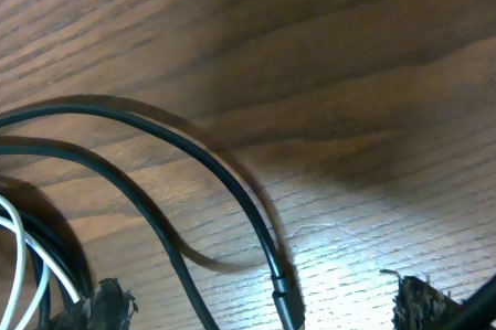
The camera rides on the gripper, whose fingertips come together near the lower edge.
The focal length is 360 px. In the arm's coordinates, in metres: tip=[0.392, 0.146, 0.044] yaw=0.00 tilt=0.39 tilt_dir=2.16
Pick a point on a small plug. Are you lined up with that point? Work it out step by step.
Small plug: at (285, 295)
Spot straight below the gripper: (281, 259)
Error right in the image ≈ 0.002 m
Error up in the image ≈ -0.014 m
Image right, in the arm's axes = (cos(yaw), sin(yaw)) = (cos(0.00), sin(0.00)) = (1.000, 0.000)
Image up, in the arm's axes = (-sin(yaw), cos(yaw)) = (0.000, 1.000)
Move = error right · image right + error up · image up = 0.002 · (1.000, 0.000) + (-0.014) · (0.000, 1.000) = (0.002, -0.014) m
Goal = tip + move = (0.392, 0.146) + (0.002, -0.014) = (0.394, 0.132) m
Distance to move = √(0.002² + (-0.014)²) = 0.014 m
Lined up (within 0.02 m)? 0.014 < 0.02, so yes
